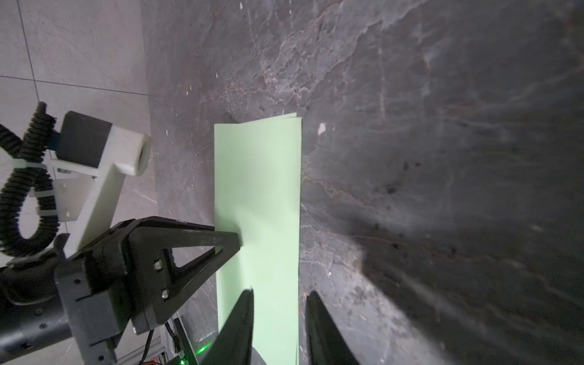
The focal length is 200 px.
Input: To point the jaws dead-on at the green sheet at [256, 147], how much should they move horizontally and vertically in the end effector's frame? [inches] Use signs: + is right and up.
Output: [-0.6, 1.6]
Input: Compute the distance along the gripper's forward axis from the finger tips to the green sheet at [256, 147]. [inches]
Output: 3.5
